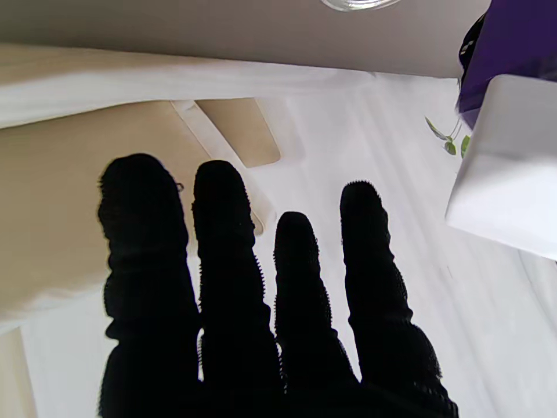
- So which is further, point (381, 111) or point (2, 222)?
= point (381, 111)
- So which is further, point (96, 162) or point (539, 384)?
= point (539, 384)
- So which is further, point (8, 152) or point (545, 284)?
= point (545, 284)
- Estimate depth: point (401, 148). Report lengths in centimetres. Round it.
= 64
